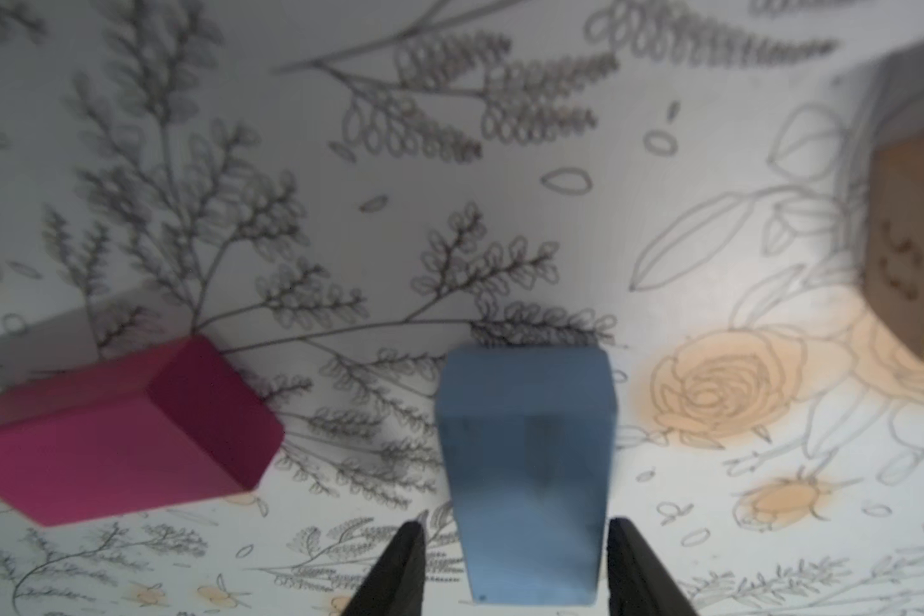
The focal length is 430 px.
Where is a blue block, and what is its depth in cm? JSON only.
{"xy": [526, 405], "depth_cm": 6.8}
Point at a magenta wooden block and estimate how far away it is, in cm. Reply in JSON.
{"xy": [145, 431], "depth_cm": 7.5}
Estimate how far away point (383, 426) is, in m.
0.09
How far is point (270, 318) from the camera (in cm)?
7.9
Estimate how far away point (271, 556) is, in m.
0.13
